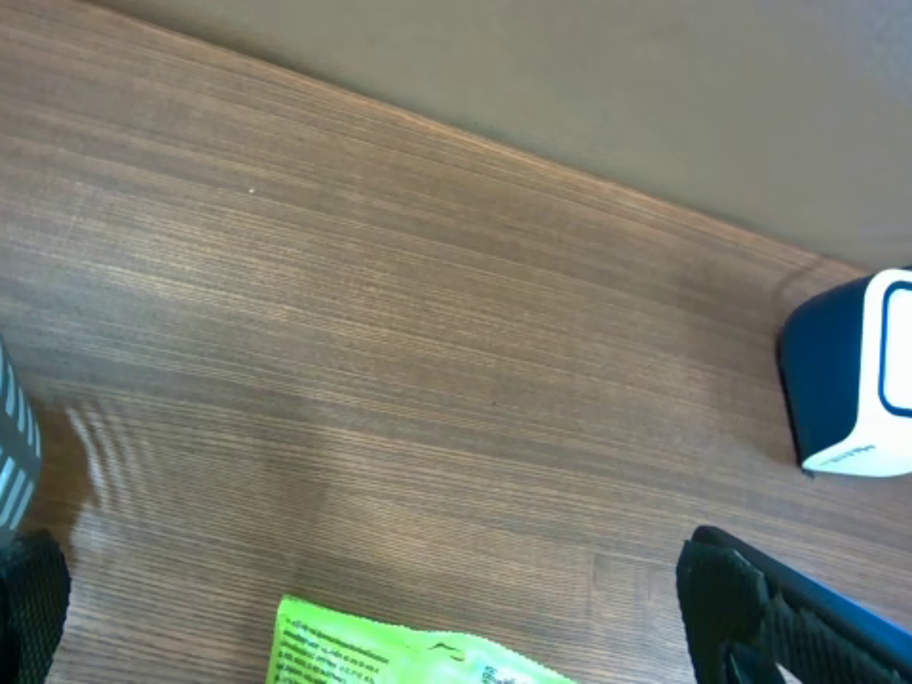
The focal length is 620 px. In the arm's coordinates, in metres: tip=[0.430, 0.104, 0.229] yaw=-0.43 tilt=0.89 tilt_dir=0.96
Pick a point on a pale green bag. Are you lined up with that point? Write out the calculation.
Pale green bag: pixel (333, 646)
Going straight down, the gripper lands at: (268, 597)
Gap right in the picture ≈ 0.031 m
Gap up in the picture ≈ -0.021 m
Picture right, in the arm's axes = (cos(yaw), sin(yaw)) = (cos(-0.43), sin(-0.43)) = (0.909, -0.417)
Picture up, in the arm's axes = (-sin(yaw), cos(yaw)) = (0.417, 0.909)
Move = gap right × picture right + gap up × picture up = 0.031 × (0.909, -0.417) + (-0.021) × (0.417, 0.909) = (0.019, -0.032) m
Target = tip + move = (0.430, 0.104) + (0.019, -0.032) = (0.449, 0.072) m
Length of the move = √(0.019² + (-0.032)²) = 0.037 m
Lined up (within 0.02 m)? 0.037 ≥ 0.02, so no
